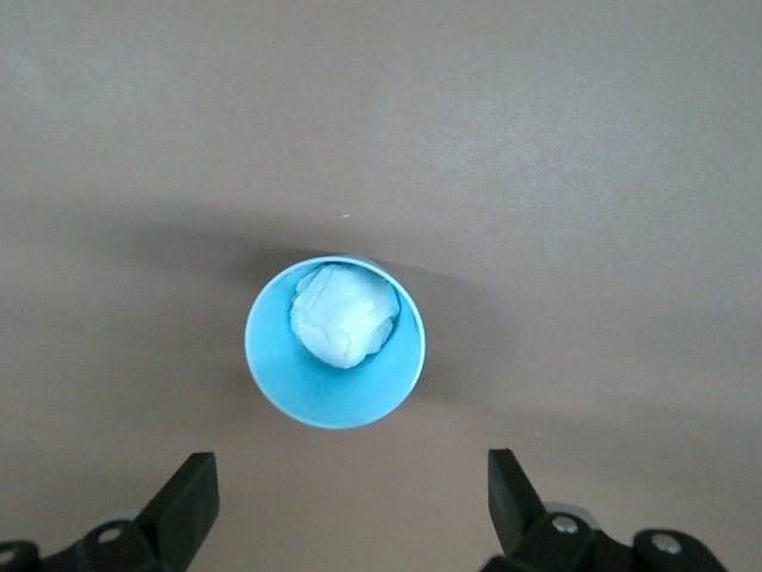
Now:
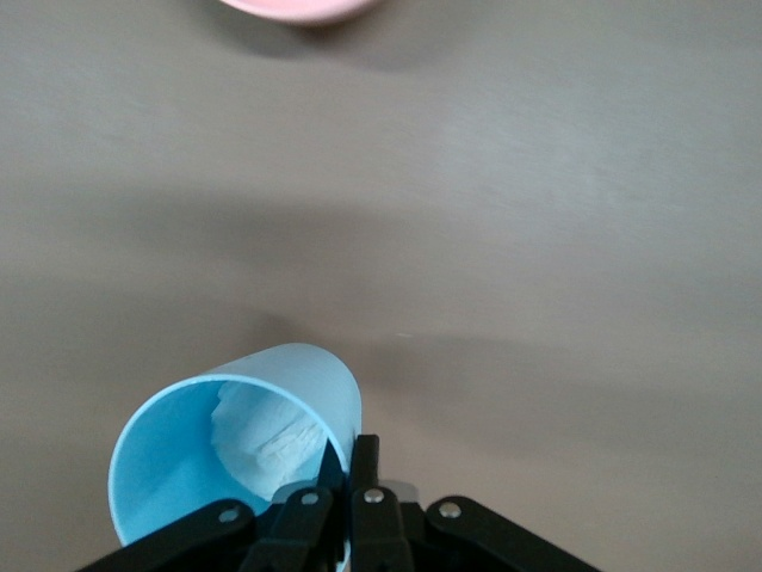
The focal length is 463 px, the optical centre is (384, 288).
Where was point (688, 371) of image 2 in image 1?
[633, 264]
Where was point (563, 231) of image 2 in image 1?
[504, 104]
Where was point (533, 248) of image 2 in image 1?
[473, 122]
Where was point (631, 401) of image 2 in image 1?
[574, 295]
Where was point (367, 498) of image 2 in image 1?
on the gripper
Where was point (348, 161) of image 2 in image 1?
[281, 21]
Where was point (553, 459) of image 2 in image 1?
[492, 357]
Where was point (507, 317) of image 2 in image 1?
[445, 197]
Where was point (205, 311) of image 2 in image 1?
[128, 183]
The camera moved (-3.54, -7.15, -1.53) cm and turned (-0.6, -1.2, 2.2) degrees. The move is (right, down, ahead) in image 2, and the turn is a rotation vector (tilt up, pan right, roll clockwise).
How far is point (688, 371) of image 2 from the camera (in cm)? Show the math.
Same point in image 1: (633, 264)
Lens distortion: small
Without the rotation = (633, 264) rotated by (0.6, 1.2, -2.2) degrees = (645, 249)
Shift in y = 249 - 371 = -122 px
Pixels from centre = 249 - 288 = -39 px
Depth = (focal length * move down - pixels from centre * move ahead) / shift = (463 * (-7.15) - (-39) * (-1.53)) / (-122) = (-3310.45 - 59.67) / (-122) = -3370.12 / (-122) = 27.6 cm
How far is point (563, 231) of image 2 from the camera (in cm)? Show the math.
Same point in image 1: (504, 104)
Lens distortion: small
Without the rotation = (504, 104) rotated by (0.6, 1.2, -2.2) degrees = (508, 93)
Shift in y = 93 - 231 = -138 px
Pixels from centre = 93 - 288 = -195 px
Depth = (focal length * move down - pixels from centre * move ahead) / shift = (463 * (-7.15) - (-195) * (-1.53)) / (-138) = (-3310.45 - 298.35) / (-138) = -3608.8 / (-138) = 26.2 cm
